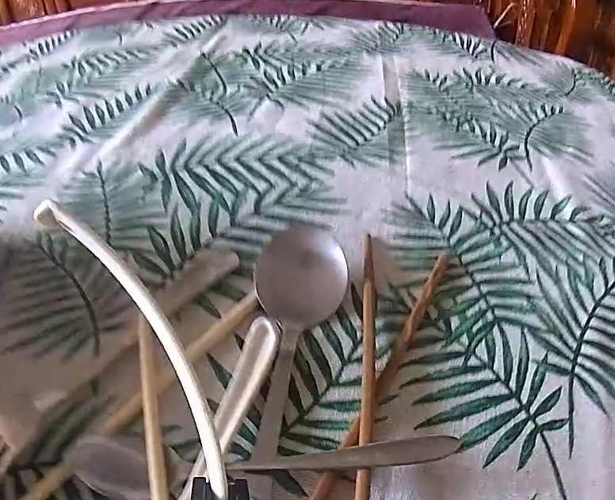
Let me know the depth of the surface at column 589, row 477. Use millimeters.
I'd estimate 167mm.
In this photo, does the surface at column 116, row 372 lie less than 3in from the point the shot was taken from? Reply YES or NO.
NO
